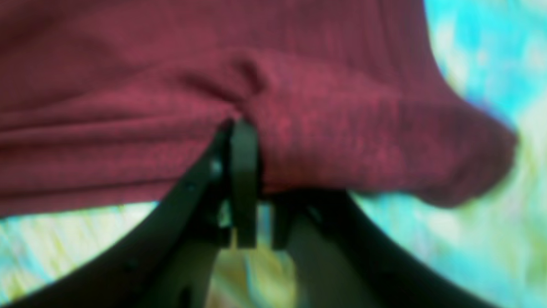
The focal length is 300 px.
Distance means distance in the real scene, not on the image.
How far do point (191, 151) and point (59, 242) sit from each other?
0.381ft

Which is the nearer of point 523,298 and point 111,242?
point 523,298

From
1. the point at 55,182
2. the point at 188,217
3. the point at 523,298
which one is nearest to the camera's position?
the point at 188,217

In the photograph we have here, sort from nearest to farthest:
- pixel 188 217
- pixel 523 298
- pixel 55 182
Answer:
pixel 188 217, pixel 523 298, pixel 55 182

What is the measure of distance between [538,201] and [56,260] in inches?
9.79

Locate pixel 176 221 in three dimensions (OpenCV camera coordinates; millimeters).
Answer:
(-23, 16, 70)

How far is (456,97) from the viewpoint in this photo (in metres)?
0.13

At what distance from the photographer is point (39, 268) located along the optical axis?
0.18 meters

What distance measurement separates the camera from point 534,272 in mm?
118

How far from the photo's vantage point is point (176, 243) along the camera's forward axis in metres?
0.06

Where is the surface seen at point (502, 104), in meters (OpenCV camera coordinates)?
(0.092, -0.020, 0.127)

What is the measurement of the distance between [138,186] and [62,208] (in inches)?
2.43

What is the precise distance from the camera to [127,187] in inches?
5.96

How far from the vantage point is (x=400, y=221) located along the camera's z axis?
0.435 ft

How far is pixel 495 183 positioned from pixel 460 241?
0.087 feet

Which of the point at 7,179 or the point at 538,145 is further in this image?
the point at 7,179

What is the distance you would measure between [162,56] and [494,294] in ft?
0.59

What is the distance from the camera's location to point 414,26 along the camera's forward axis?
0.415 feet

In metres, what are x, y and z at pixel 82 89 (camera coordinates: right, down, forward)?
(-0.104, -0.035, 0.161)

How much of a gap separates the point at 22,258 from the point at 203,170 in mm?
188

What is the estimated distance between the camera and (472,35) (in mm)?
133

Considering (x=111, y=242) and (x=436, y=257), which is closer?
(x=436, y=257)

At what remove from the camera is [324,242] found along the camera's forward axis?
0.07 meters
